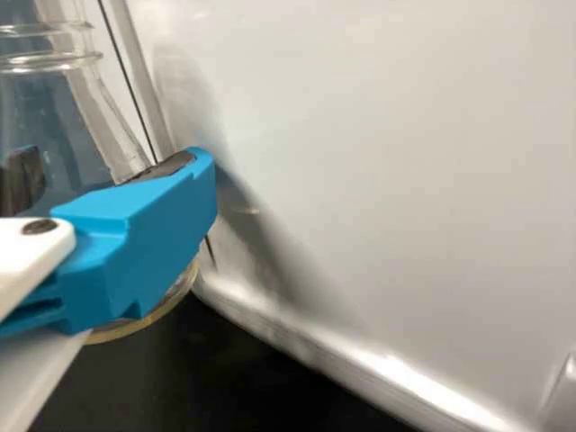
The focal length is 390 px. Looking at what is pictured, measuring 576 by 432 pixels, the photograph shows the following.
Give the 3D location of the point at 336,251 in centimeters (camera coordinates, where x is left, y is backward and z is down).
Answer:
(-2.2, -16.6, 1.5)

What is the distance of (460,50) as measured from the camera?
0.10 meters

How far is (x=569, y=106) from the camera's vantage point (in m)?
0.09

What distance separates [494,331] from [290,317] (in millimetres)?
107

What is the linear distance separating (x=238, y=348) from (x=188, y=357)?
32mm

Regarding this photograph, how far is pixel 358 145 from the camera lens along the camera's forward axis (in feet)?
0.43

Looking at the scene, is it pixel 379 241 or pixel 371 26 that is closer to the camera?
pixel 371 26

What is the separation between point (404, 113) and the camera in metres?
0.12

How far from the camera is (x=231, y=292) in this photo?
9.59 inches

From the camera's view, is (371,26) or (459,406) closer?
(371,26)

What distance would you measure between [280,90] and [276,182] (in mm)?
41

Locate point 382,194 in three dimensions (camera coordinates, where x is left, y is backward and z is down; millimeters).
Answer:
(-34, -136, -8)

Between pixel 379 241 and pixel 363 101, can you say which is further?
pixel 379 241

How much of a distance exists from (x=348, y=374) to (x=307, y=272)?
6.0 centimetres

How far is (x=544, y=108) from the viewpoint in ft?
0.31

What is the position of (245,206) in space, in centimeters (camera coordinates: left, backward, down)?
(1.9, -19.0, -0.5)

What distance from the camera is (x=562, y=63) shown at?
0.09 metres

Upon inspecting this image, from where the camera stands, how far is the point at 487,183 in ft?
0.37

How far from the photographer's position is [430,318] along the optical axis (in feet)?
0.50

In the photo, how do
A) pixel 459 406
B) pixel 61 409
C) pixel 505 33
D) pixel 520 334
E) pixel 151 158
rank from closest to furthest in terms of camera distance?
pixel 505 33
pixel 520 334
pixel 459 406
pixel 151 158
pixel 61 409

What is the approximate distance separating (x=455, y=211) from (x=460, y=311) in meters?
0.04

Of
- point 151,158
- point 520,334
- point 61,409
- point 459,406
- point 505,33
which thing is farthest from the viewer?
point 61,409
